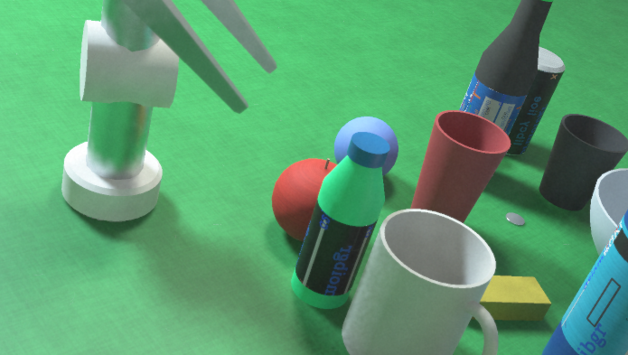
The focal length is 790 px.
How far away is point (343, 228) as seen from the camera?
1.995 ft

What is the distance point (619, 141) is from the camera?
0.882m

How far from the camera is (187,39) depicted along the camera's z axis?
25.4 cm

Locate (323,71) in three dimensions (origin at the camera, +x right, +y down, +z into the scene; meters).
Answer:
(0.012, -0.137, 1.025)

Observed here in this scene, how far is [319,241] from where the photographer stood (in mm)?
623

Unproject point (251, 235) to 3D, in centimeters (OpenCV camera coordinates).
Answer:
(-5.6, 5.2, 71.0)

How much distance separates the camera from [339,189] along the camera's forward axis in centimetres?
59.9

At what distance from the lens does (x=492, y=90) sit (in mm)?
823

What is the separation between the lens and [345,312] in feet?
2.155

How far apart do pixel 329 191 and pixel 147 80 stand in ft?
0.542

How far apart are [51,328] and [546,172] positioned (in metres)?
0.572

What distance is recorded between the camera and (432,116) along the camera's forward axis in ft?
3.283

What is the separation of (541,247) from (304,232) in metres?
0.276

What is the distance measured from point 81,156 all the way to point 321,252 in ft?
0.748

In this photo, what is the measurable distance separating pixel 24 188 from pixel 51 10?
1.210 ft

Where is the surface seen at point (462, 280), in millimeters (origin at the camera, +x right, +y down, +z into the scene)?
(118, 82, 629)

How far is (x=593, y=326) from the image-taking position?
0.613 m

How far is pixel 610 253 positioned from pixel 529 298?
0.385 feet
